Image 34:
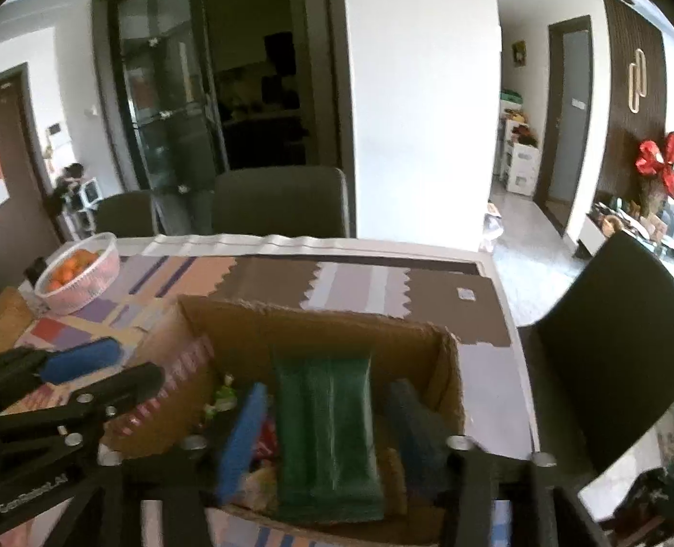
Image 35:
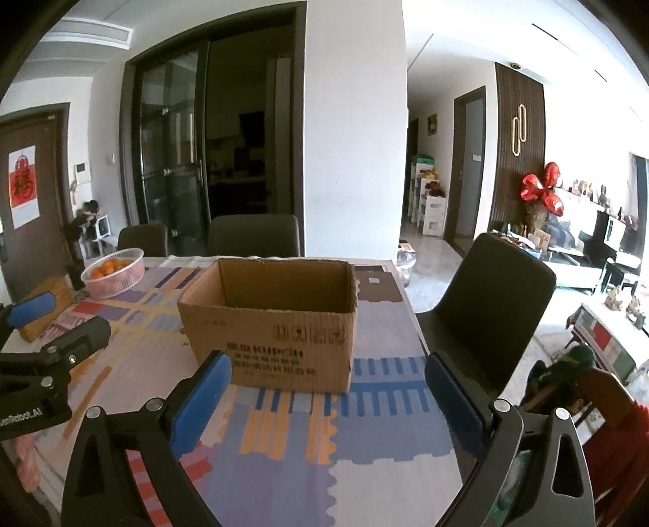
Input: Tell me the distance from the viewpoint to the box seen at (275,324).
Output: Roughly 27.9 cm
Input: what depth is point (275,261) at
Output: Roughly 40.3 cm
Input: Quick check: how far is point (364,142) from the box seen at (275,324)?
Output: Roughly 132.2 cm
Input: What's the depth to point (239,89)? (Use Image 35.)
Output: Roughly 131.7 cm
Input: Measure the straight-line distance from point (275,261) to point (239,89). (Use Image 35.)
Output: Roughly 169.4 cm
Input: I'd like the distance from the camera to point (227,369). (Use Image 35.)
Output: Roughly 10.2 cm
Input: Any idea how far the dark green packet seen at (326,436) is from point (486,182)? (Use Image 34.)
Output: Roughly 133.0 cm
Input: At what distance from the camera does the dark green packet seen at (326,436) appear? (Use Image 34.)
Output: Roughly 9.8 cm
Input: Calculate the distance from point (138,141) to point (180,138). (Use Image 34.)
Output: Roughly 35.0 cm
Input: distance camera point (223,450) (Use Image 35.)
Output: Roughly 24.5 cm
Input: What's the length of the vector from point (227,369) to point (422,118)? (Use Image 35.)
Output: Roughly 519.3 cm
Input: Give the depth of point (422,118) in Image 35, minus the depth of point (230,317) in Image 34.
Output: 359.6 cm
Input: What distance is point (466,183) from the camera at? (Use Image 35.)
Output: Roughly 294.0 cm
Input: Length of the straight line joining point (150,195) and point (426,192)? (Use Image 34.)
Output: Roughly 108.1 cm
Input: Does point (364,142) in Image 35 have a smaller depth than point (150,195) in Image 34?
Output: No
